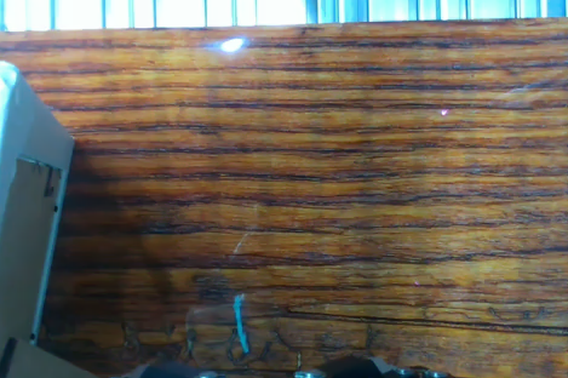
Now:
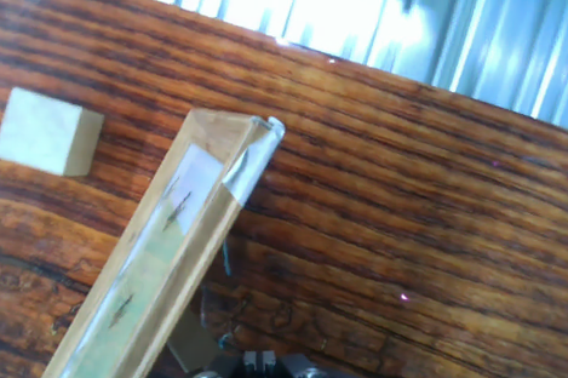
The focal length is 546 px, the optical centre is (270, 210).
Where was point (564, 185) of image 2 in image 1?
[507, 82]
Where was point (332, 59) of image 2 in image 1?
[195, 32]
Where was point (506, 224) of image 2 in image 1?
[457, 149]
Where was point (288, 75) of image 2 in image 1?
[151, 65]
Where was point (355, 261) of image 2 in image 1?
[300, 249]
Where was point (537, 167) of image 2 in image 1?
[467, 73]
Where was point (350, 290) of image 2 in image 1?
[307, 285]
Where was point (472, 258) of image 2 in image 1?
[432, 201]
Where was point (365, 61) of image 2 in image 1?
[234, 22]
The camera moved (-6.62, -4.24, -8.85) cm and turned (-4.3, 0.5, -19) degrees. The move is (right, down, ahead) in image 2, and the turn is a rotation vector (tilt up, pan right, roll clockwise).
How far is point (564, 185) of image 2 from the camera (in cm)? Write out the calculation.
Same point in image 1: (507, 82)
Lens distortion: small
Without the rotation = (507, 82) rotated by (4.3, -0.5, 19) degrees = (541, 124)
Shift in y = 124 - 185 = -61 px
Pixels from centre = 124 - 210 = -86 px
Depth = (focal length × move down - pixels from centre × move ahead) / shift = (546 × (-4.24) - (-86) × (-8.85)) / (-61) = (-2315.04 - 761.1) / (-61) = -3076.14 / (-61) = 50.4 cm
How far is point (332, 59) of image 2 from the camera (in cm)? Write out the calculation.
Same point in image 1: (195, 32)
Lens distortion: small
Without the rotation = (195, 32) rotated by (4.3, -0.5, 19) degrees = (259, -30)
Shift in y = -30 - 59 = -89 px
Pixels from centre = -30 - 210 = -240 px
Depth = (focal length × move down - pixels from centre × move ahead) / shift = (546 × (-4.24) - (-240) × (-8.85)) / (-89) = (-2315.04 - 2124) / (-89) = -4439.04 / (-89) = 49.9 cm
